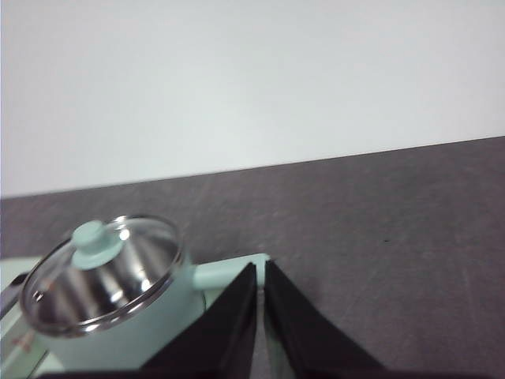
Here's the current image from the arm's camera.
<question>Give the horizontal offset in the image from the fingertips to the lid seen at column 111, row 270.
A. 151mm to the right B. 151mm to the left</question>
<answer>B</answer>
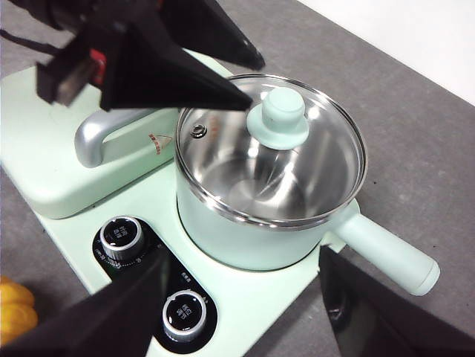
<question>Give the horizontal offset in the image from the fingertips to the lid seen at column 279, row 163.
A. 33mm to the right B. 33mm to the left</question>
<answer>A</answer>
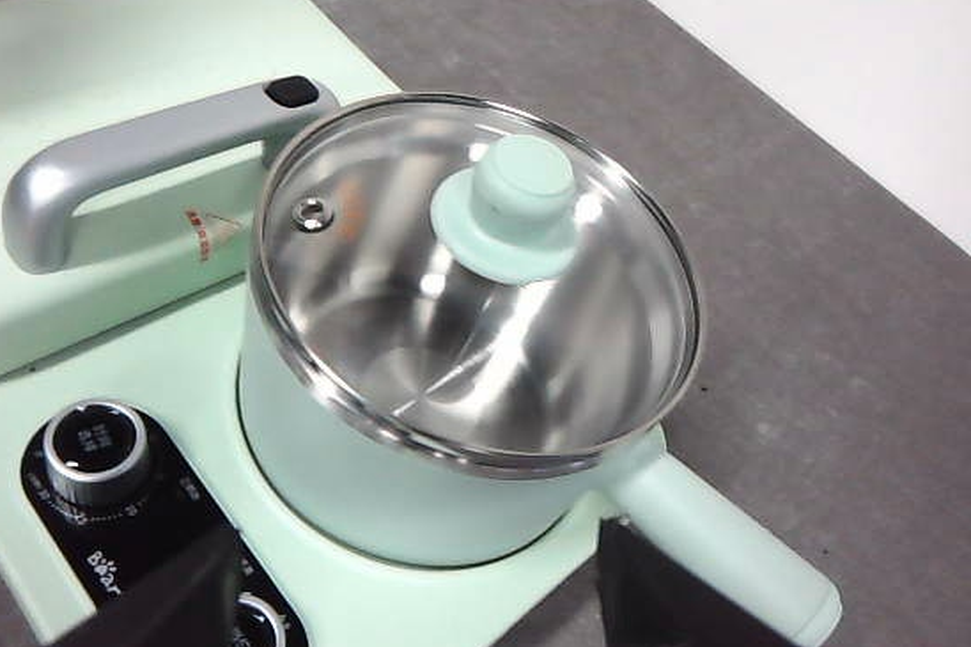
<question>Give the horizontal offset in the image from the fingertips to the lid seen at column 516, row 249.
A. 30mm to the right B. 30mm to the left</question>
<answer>A</answer>
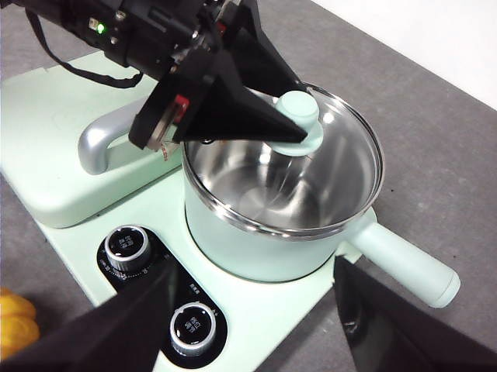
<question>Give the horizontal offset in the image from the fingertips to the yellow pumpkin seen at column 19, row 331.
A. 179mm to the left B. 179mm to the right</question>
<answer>A</answer>
